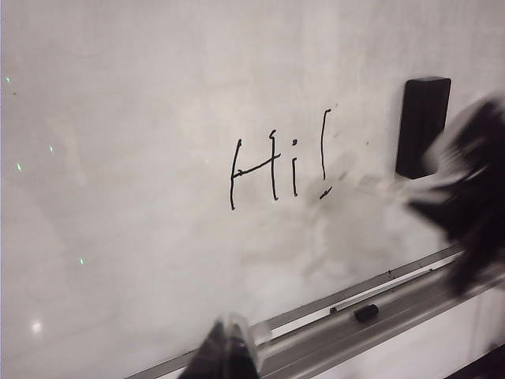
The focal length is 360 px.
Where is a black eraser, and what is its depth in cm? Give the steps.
Location: (365, 313)
Edges: (355, 318), (378, 308)
Span in pixels = √((378 - 355)² + (318 - 308)²) = 25 px
Actual span ≈ 3.8 cm
Distance = focal length · actual span / span in pixels = 360 · 3.8 / 25 = 54.7 cm
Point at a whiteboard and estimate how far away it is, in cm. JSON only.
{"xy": [132, 99], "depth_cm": 30.6}
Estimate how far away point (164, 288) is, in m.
0.389
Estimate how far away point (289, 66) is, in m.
0.359
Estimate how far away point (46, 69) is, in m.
0.271
